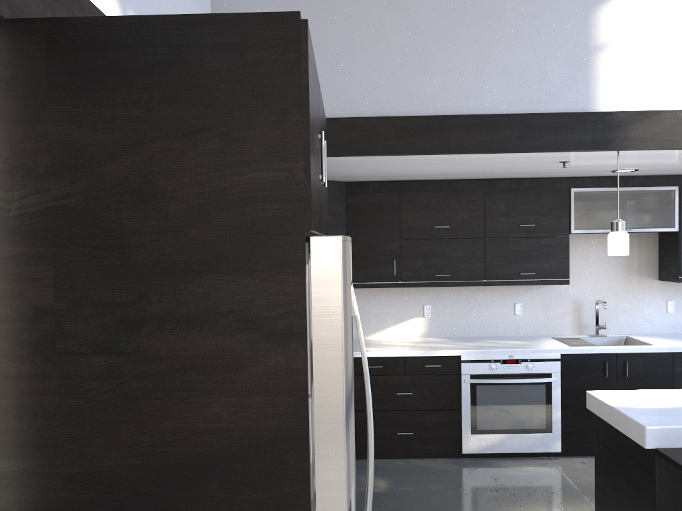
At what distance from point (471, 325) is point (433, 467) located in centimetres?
138

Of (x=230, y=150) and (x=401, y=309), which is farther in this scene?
(x=401, y=309)

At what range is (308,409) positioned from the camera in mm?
1131

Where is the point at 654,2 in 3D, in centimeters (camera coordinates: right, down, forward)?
(158, -132, 298)

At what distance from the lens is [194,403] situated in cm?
113

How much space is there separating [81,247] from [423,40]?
7.74 feet

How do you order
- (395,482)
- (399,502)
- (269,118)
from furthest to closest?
1. (395,482)
2. (399,502)
3. (269,118)

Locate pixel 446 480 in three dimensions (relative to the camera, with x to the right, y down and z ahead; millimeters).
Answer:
(775, 1587, 4334)

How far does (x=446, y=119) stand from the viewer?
299 cm

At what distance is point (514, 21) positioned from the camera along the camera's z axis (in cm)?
299

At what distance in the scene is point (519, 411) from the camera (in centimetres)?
470

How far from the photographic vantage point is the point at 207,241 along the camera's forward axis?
3.68 ft

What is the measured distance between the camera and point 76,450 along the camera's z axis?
1.14m

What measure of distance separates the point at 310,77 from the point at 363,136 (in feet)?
6.17

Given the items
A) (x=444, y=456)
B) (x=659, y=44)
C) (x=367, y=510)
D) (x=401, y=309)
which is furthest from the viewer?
(x=401, y=309)

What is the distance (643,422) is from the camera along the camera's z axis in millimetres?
2540

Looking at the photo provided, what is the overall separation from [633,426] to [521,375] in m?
2.12

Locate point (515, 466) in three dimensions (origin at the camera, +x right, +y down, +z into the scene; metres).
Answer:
(1.36, 1.57, 4.59)

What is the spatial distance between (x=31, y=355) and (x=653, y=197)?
16.6 ft

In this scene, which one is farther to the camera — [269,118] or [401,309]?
[401,309]

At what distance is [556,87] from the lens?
118 inches

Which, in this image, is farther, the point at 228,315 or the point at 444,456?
the point at 444,456

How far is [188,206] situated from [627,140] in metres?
2.59
